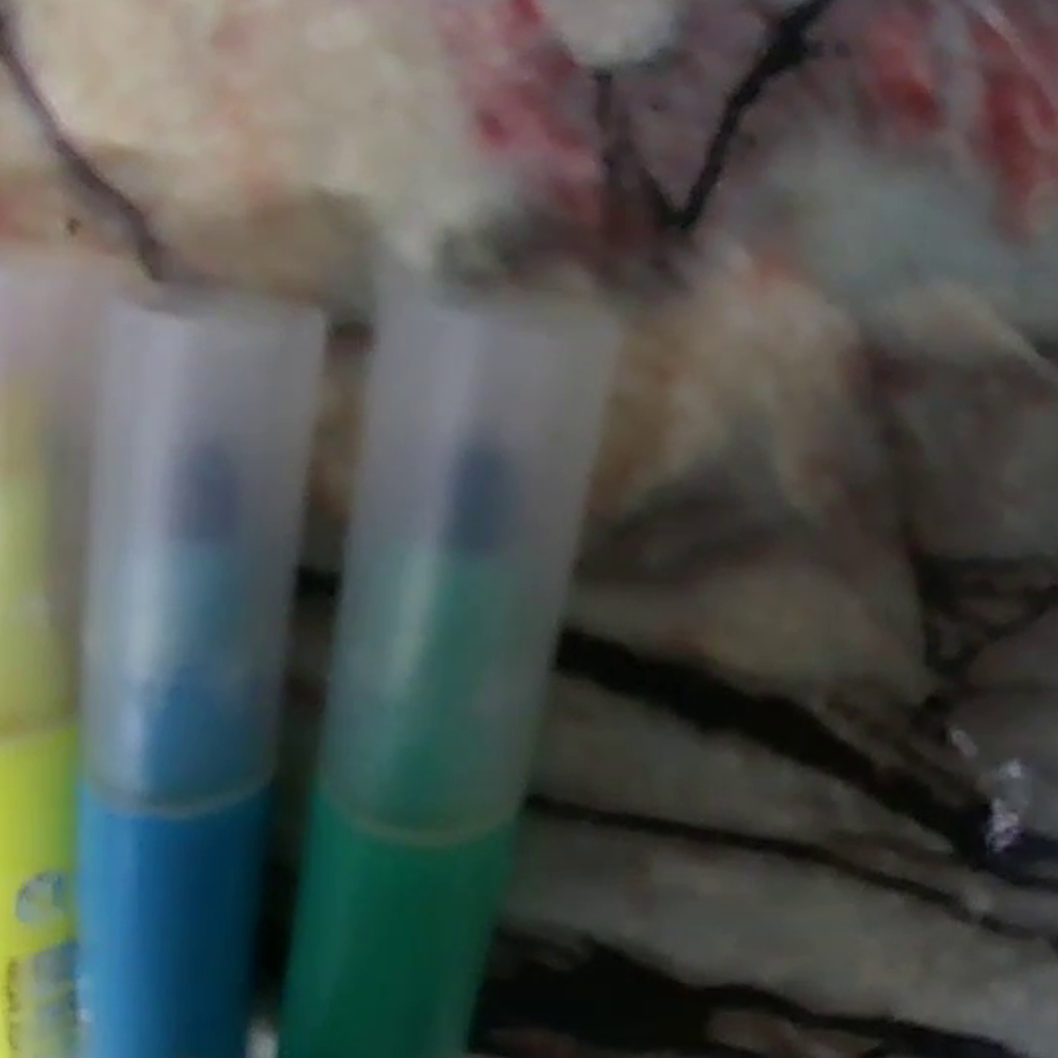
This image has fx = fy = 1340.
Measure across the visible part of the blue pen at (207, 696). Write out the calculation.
Actual size ≈ 1.4 cm
Opposite edges: (84, 683), (276, 704)
Size in pixels = sqrt((276 - 84)^2 + (704 - 683)^2) = 193 px
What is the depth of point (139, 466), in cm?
8.7
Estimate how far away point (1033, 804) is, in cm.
9.0
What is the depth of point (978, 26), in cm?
8.2
